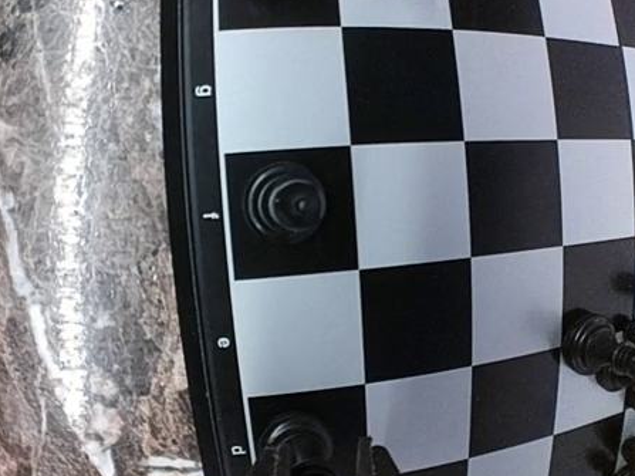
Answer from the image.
Nearer to camera: the spot at <196, 6>, or the spot at <509, 411>? Answer in a sentence.
Out of the spot at <196, 6> and the spot at <509, 411>, closest to the camera is the spot at <196, 6>.
Nearer to camera: the spot at <279, 85>, or the spot at <584, 422>? Answer in a sentence.
Out of the spot at <279, 85> and the spot at <584, 422>, closest to the camera is the spot at <279, 85>.
Depth to the spot at <470, 56>, please. A rough figure will do. Answer in a sentence.
The camera sees the spot at <470, 56> at a depth of 12 centimetres.
Is the spot at <142, 411> less than 6 centimetres away from where the picture was taken? Write 1 for yes and 0 for no.
0
Measure the straight-line distance from the spot at <470, 56> to the spot at <509, 411>. A rough figure will do. Answer in a sentence.
Going straight from the spot at <470, 56> to the spot at <509, 411> covers 11 centimetres.
how far away is the spot at <362, 390> from the camera in this shot
A rough figure will do. Answer in a sentence.
The spot at <362, 390> appears at a camera distance of 13 centimetres.
Give the 3D distance separating the spot at <142, 411> and the spot at <584, 422>. A rough figure will do. Reply in plain English.
Straight-line distance, the spot at <142, 411> to the spot at <584, 422>: 14 centimetres.
